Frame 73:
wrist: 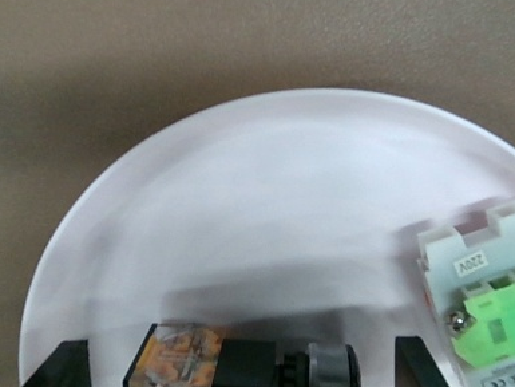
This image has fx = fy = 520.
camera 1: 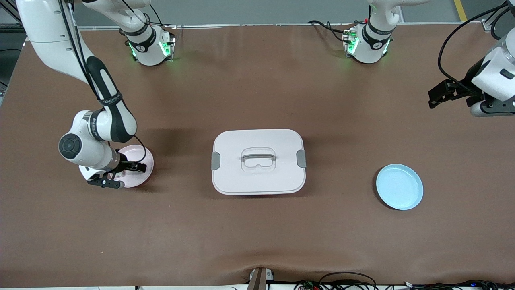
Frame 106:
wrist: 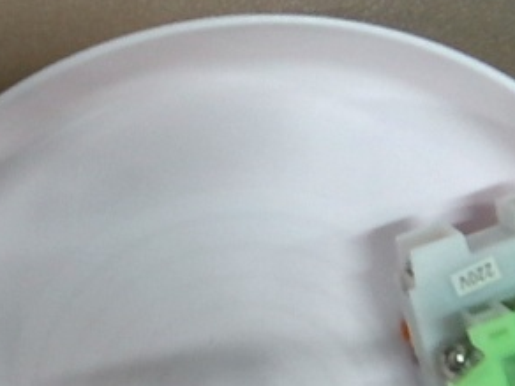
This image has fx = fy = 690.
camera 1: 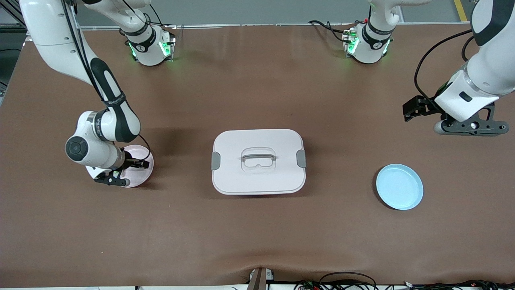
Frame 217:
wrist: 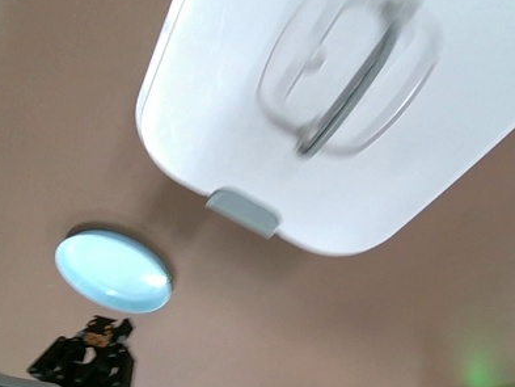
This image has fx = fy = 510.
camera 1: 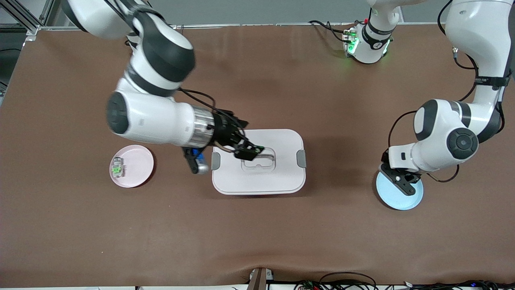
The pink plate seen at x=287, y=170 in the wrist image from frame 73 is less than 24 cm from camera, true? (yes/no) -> yes
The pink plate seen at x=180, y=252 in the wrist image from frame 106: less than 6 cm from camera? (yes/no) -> no
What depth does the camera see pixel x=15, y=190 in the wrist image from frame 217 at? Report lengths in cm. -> 75.3
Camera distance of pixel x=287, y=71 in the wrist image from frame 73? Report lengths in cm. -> 15.5
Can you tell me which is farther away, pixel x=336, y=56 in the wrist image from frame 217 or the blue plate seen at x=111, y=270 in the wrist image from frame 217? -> blue plate seen at x=111, y=270 in the wrist image from frame 217
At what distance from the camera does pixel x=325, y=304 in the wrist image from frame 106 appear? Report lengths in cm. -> 15.5
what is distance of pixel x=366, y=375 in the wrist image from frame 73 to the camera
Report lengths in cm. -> 17.7
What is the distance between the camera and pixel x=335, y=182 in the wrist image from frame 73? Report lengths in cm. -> 15.9
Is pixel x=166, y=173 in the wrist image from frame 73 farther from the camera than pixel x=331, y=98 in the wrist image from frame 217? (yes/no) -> no
